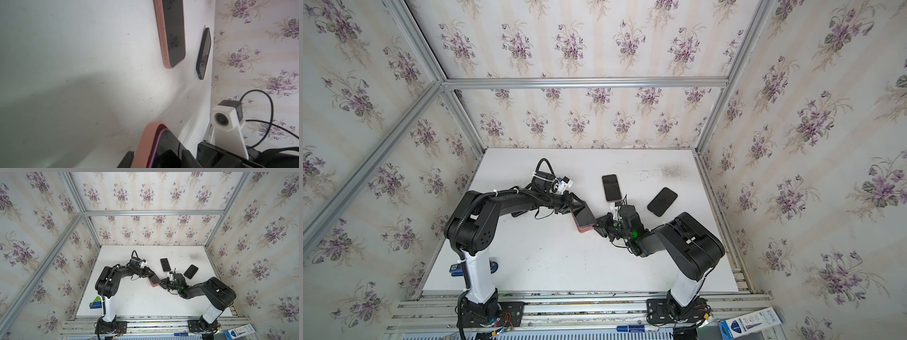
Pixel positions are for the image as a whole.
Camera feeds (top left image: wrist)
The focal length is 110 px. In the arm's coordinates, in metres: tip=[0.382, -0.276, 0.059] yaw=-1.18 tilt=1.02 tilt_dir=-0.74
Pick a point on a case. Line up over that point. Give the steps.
Case: pixel (140, 158)
Where the gripper would land: (159, 156)
Offset right in the image ≈ -0.027 m
Offset up in the image ≈ 0.014 m
Image right, in the arm's axes = (cos(yaw), sin(yaw)) = (cos(-1.18), sin(-1.18)) = (0.381, -0.925)
Image up, in the arm's axes = (-sin(yaw), cos(yaw)) = (0.925, 0.381)
Move = offset right × image right + offset up × image up = -0.027 × (0.381, -0.925) + 0.014 × (0.925, 0.381) = (0.003, 0.030) m
Target = tip + move = (0.382, -0.276) + (0.003, 0.030) = (0.385, -0.246) m
Length of the move = √(0.003² + 0.030²) = 0.030 m
Lined up before the move (within 0.02 m)? 0.030 ≥ 0.02, so no
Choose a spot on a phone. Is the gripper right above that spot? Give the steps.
Phone: pixel (167, 158)
Where the gripper would land: (159, 156)
Offset right in the image ≈ -0.006 m (measured parallel to the ground, though from here the point appears right of the landing spot)
Offset up in the image ≈ 0.005 m
Image right, in the arm's axes = (cos(yaw), sin(yaw)) = (cos(-1.18), sin(-1.18)) = (0.381, -0.925)
Image up, in the arm's axes = (-sin(yaw), cos(yaw)) = (0.925, 0.381)
Move = offset right × image right + offset up × image up = -0.006 × (0.381, -0.925) + 0.005 × (0.925, 0.381) = (0.002, 0.007) m
Target = tip + move = (0.382, -0.276) + (0.002, 0.007) = (0.384, -0.269) m
Length of the move = √(0.002² + 0.007²) = 0.007 m
Lined up (within 0.02 m)? 0.007 < 0.02, so yes
